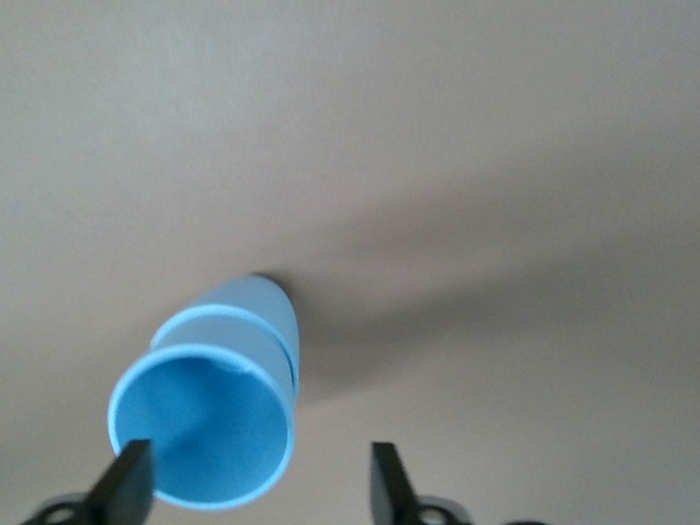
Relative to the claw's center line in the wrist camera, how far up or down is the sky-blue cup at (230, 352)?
To bring the jaws onto the sky-blue cup at (230, 352) vertically in the wrist view, the gripper should travel 1.1 inches up.

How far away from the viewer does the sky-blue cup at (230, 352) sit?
The photo places the sky-blue cup at (230, 352) at a depth of 7.6 inches.

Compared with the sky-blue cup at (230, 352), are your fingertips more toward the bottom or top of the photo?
The fingertips are nearer the bottom of the photo than the sky-blue cup at (230, 352).

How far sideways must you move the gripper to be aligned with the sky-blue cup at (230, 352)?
The left/right displacement of the sky-blue cup at (230, 352) relative to the tool tip is 0.6 inches left.

